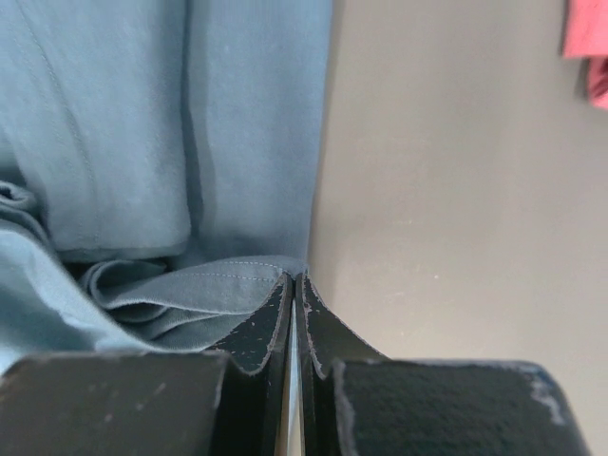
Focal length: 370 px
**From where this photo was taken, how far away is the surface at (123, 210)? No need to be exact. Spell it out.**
fifteen centimetres

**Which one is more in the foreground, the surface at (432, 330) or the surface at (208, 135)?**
the surface at (208, 135)

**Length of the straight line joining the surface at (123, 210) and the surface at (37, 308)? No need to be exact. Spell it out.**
six centimetres

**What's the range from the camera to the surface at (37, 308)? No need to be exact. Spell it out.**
sixteen centimetres

